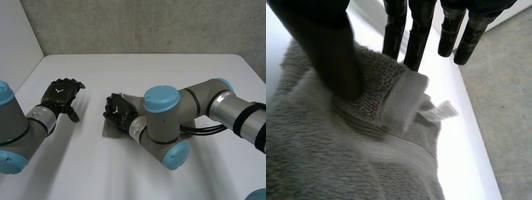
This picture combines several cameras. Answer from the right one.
How far away from the viewer does pixel (517, 64) sit, in mm? Just the number.
600
Next: pixel (492, 174) or pixel (436, 35), which is closer to the camera?
pixel (492, 174)
Check if pixel (495, 38) is closer to camera than pixel (518, 68).
No
Between pixel (490, 121) and pixel (469, 142), which is further from where the shot was taken?
pixel (490, 121)
What's the straight distance from pixel (492, 174) over to pixel (517, 64), in mm? Just the number.
404
